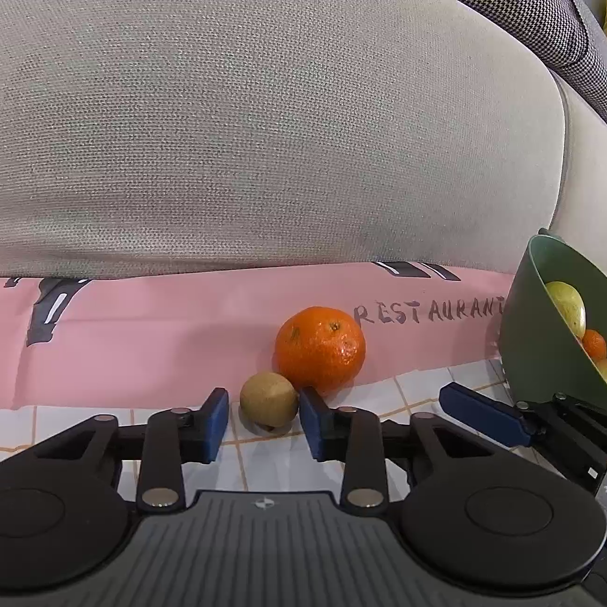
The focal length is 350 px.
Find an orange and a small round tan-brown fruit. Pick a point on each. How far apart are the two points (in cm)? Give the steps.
Orange: pixel (320, 345), depth ≈ 16.3 cm
Small round tan-brown fruit: pixel (268, 400), depth ≈ 15.3 cm
Gap across the image ≈ 3.4 cm
Depth gap = 16.3 − 15.3 = 1.0 cm
Total distance = √(gap across the image² + depth gap²) = √(3.4² + 1.0²) = 3.5 cm
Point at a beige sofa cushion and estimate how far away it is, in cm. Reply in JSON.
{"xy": [81, 138], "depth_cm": 18.5}
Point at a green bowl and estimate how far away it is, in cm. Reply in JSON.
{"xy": [544, 358], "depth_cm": 16.0}
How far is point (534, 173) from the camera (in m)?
0.291
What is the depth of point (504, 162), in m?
0.273
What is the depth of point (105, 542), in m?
0.045
